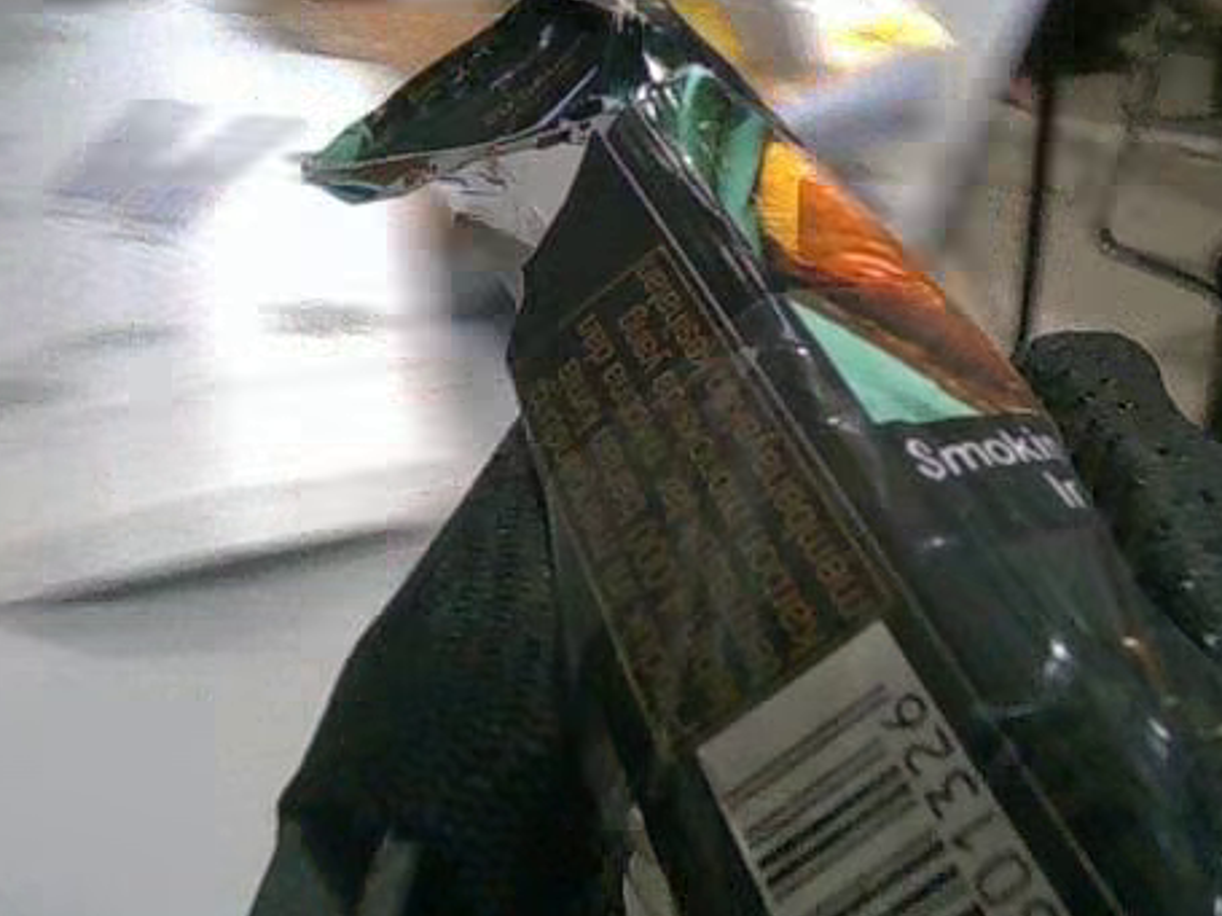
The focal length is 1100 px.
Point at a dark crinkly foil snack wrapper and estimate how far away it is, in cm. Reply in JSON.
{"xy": [895, 702], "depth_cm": 5.5}
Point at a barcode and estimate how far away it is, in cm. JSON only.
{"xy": [882, 852], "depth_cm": 5.5}
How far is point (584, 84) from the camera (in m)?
0.076
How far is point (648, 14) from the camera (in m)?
0.077
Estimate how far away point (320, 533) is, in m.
0.196
